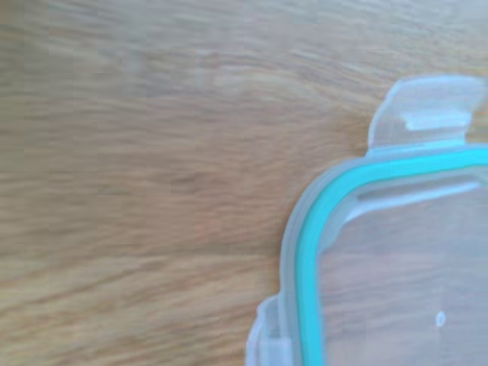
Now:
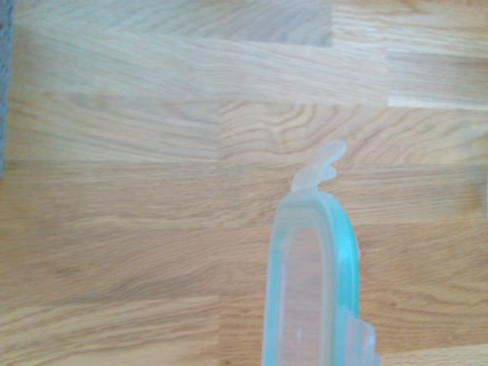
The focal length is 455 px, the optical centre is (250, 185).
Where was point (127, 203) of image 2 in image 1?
[310, 55]
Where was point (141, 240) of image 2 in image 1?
[328, 136]
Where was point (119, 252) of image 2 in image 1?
[290, 154]
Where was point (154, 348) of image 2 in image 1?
[338, 350]
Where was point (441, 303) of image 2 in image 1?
out of view
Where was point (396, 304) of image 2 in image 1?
out of view
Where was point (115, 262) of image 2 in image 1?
[282, 176]
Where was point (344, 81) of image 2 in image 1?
out of view
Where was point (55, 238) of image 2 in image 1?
[169, 105]
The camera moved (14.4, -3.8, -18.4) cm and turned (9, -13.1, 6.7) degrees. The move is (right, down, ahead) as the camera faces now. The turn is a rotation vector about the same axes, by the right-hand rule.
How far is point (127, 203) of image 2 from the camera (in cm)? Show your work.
In image 1: (310, 55)
Lens distortion: small
With the camera's turn undone = (310, 55) rotated by (-9, 13.1, -6.7) degrees = (405, 112)
Parallax in x = 405 - 127 = 278 px
Pixels from centre = 405 - 250 = 155 px
Depth = (focal length · move right - pixels from centre · move ahead) / parallax = (455 · 14.4 - 155 · (-18.4)) / 278 = (6552 - (-2852)) / 278 = 9404 / 278 = 33.8 cm
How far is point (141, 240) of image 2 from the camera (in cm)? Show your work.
In image 1: (328, 136)
Lens distortion: small
With the camera's turn undone = (328, 136) rotated by (-9, 13.1, -6.7) degrees = (438, 191)
Parallax in x = 438 - 141 = 297 px
Pixels from centre = 438 - 250 = 188 px
Depth = (focal length · move right - pixels from centre · move ahead) / parallax = (455 · 14.4 - 188 · (-18.4)) / 297 = (6552 - (-3459.2)) / 297 = 10011.2 / 297 = 33.7 cm
